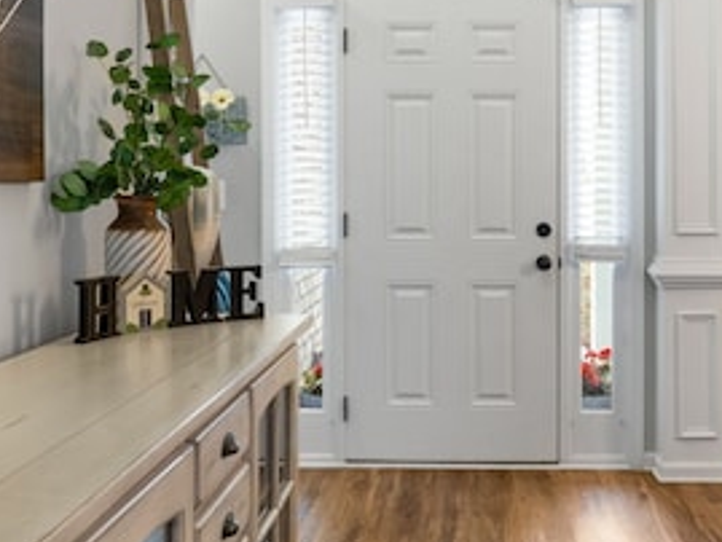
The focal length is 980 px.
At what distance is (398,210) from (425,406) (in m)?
0.85

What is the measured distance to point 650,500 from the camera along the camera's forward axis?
3.81 meters

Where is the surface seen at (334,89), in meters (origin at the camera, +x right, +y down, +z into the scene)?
(-0.11, -0.79, 4.22)

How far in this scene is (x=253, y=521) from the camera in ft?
6.49

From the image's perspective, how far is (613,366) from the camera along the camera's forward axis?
4228 millimetres

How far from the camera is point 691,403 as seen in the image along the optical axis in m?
4.02

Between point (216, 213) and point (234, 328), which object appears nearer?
point (234, 328)

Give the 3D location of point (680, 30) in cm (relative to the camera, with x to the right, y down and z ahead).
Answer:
(132, -99, 389)

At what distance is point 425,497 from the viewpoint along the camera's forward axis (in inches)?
153

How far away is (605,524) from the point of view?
3558 millimetres

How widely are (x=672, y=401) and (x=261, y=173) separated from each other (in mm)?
1981

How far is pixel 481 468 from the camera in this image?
4262mm

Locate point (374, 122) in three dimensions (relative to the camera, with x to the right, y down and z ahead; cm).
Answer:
(6, -64, 420)

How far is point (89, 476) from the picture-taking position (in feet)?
3.86

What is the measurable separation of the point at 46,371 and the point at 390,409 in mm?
2608

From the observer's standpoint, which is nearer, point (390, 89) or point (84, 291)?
point (84, 291)

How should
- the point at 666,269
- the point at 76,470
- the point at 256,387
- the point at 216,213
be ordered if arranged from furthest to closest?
the point at 666,269
the point at 216,213
the point at 256,387
the point at 76,470

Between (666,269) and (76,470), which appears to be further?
(666,269)

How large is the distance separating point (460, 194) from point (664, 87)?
0.97 meters

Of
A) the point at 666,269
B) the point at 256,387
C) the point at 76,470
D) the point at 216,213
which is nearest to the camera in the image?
the point at 76,470

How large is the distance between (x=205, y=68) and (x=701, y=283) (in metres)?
2.28

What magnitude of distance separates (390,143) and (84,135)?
1.94 metres

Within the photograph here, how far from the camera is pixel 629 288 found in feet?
13.7
